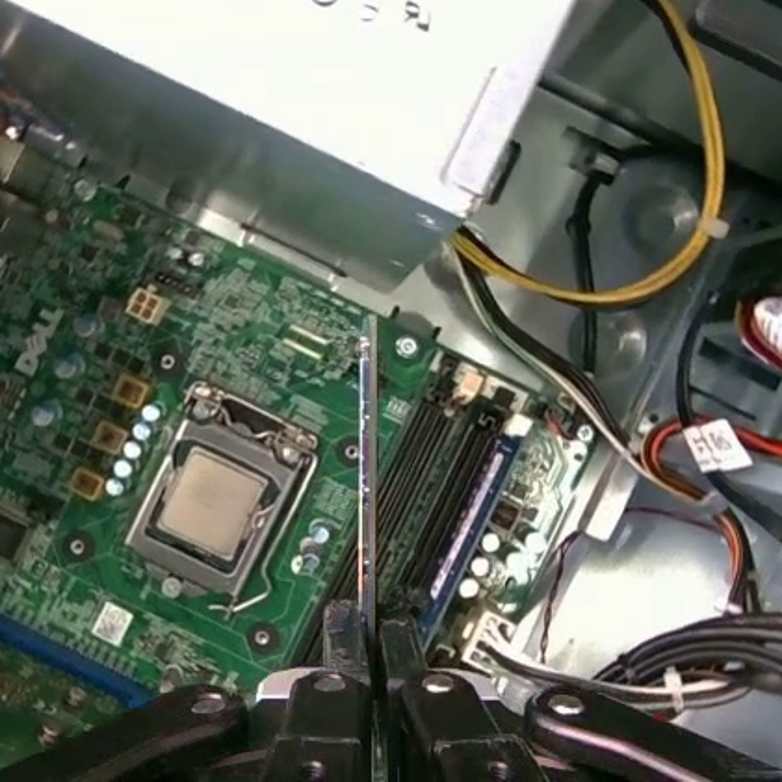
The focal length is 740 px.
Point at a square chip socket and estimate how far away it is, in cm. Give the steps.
Location: (229, 483)
Endpoints: (184, 586), (260, 409)
Apparent size = sqrt((260 - 184)^2 + (586 - 409)^2) = 193 px
Physical size: about 6.9 cm
Depth = focal length * physical size / apparent size = 740 * 6.9 / 193 = 26.5 cm
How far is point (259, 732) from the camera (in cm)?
10.1
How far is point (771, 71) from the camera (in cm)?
13.7
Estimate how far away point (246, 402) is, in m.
0.27
